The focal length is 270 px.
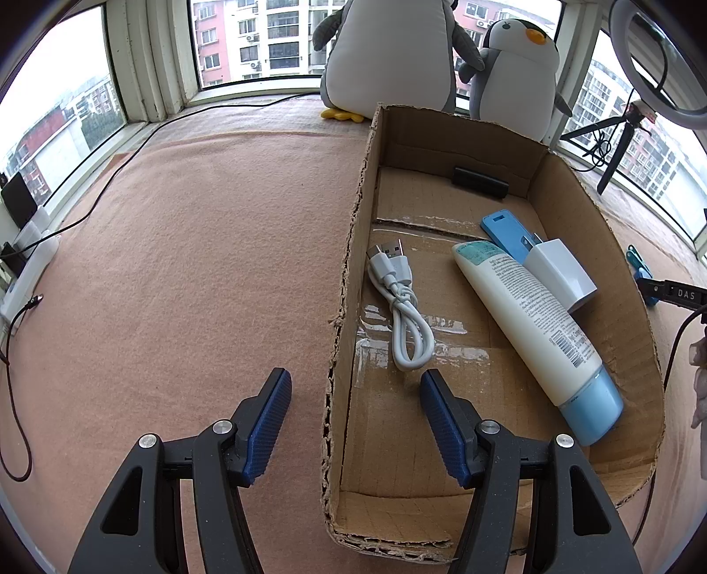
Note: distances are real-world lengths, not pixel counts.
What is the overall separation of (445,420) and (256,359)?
0.098 metres

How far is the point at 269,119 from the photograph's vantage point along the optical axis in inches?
11.80

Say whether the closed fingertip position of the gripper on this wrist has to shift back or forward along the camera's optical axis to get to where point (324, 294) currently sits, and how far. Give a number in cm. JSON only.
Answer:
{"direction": "forward", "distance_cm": 2.7}

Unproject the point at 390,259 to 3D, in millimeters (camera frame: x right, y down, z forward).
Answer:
(20, -23, 149)

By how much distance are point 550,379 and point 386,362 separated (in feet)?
0.281

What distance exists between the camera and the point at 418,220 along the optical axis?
0.186 m

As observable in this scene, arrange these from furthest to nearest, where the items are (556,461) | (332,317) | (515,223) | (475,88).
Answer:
(475,88)
(515,223)
(332,317)
(556,461)

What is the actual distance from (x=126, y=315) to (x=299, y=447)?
0.147 metres

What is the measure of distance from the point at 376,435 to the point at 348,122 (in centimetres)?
33.7

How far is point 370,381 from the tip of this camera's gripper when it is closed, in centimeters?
1.0

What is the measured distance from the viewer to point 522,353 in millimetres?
120

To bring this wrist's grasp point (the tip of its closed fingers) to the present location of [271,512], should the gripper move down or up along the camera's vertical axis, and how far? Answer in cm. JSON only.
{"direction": "down", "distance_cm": 6.5}

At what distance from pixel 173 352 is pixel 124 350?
0.143ft

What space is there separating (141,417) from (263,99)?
1.540 ft

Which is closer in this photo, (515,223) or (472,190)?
(515,223)

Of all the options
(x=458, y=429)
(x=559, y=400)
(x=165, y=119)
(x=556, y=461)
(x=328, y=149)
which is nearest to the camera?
(x=556, y=461)

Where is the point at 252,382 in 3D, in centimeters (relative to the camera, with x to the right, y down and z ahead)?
(-5.2, 4.2, 12.8)

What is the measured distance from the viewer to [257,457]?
72 mm

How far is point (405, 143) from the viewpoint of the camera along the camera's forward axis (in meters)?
0.203

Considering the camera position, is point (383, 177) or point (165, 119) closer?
point (383, 177)

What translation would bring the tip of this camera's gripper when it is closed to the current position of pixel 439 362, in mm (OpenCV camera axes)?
(44, -2, 4)

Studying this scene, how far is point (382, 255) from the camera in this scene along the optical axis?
0.148 meters

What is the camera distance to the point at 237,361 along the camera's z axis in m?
0.133

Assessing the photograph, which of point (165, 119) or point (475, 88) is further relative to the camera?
point (165, 119)

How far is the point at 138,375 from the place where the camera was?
0.122 m

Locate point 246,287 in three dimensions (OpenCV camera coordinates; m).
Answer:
(-0.066, -0.008, 0.157)

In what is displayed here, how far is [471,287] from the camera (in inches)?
6.27
